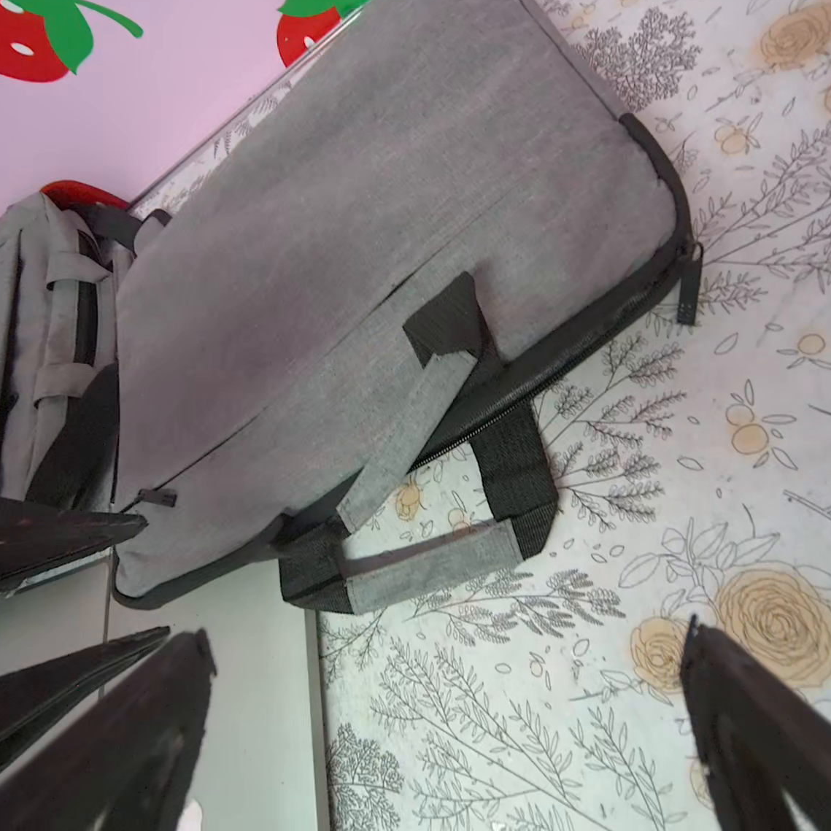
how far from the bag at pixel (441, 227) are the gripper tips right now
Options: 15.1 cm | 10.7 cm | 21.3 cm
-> 21.3 cm
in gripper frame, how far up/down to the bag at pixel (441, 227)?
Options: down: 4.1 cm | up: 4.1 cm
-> up: 4.1 cm
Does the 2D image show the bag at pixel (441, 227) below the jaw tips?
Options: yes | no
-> no
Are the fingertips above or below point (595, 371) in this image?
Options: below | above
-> below
